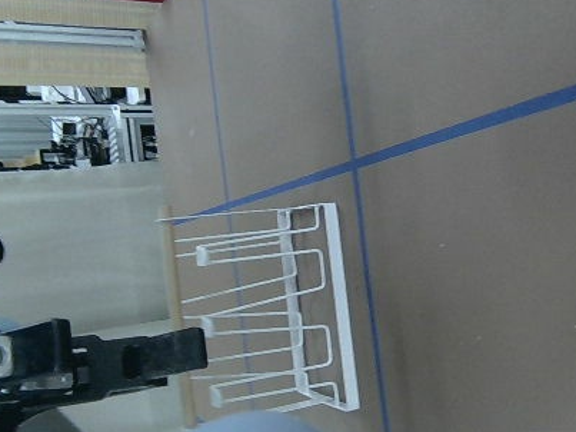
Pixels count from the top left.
**Question:** Going by depth from the camera, is pixel <175, 27> the nearer one relative to pixel <236, 15>?
A. No B. Yes
**Answer:** A

**Question:** Going by depth from the camera, is pixel <398, 288> the nearer one relative to pixel <492, 105>?
A. Yes B. No
**Answer:** B

**Question:** Going by depth from the camera, is pixel <418, 52> the nearer one relative to pixel <2, 47>?
A. Yes B. No
**Answer:** A

**Question:** Next, the distance between pixel <418, 52> and pixel <236, 15>.
A. 24 centimetres B. 40 centimetres C. 66 centimetres
**Answer:** B

